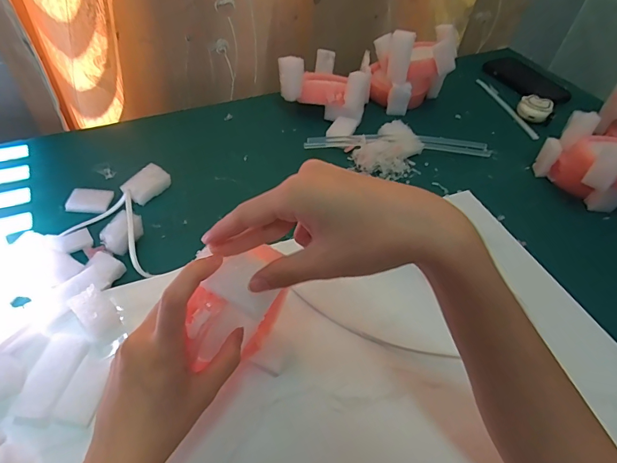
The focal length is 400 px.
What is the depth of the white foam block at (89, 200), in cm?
45.2
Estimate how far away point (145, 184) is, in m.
0.459
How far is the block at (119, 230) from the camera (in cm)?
40.8
